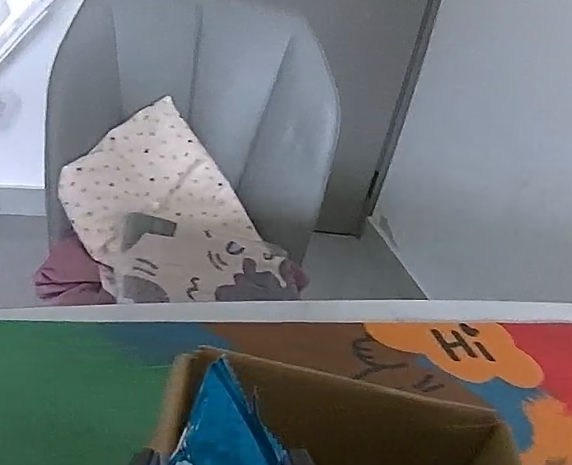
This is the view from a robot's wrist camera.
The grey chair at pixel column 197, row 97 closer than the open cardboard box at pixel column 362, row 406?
no
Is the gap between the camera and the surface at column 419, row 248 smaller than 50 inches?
no
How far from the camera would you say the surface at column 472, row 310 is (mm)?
574 millimeters, roughly.
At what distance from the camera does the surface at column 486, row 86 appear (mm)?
About 1712 millimeters.
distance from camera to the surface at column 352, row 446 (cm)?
Close to 27.4 centimeters.
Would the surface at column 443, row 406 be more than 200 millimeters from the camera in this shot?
yes
